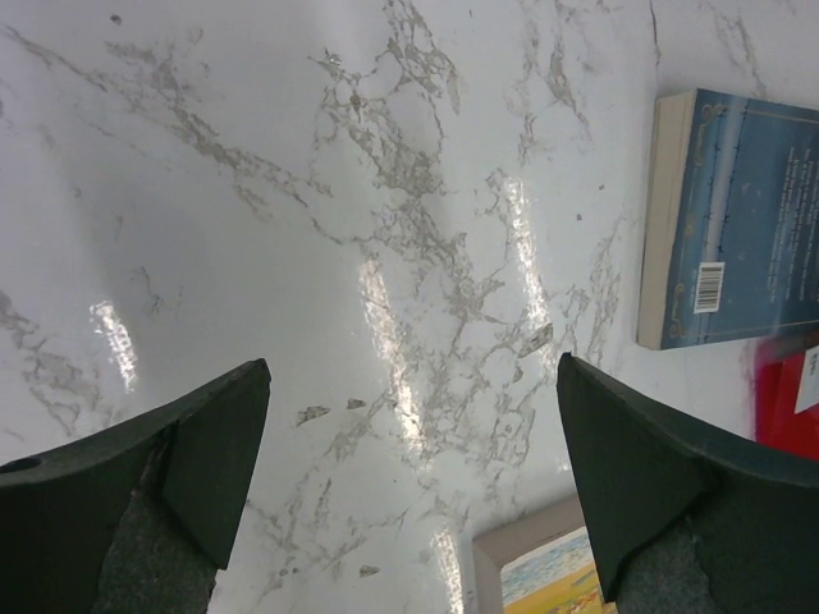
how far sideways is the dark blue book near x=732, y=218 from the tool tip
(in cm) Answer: 19.2 cm right
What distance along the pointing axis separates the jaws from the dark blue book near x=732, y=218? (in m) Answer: about 0.151 m
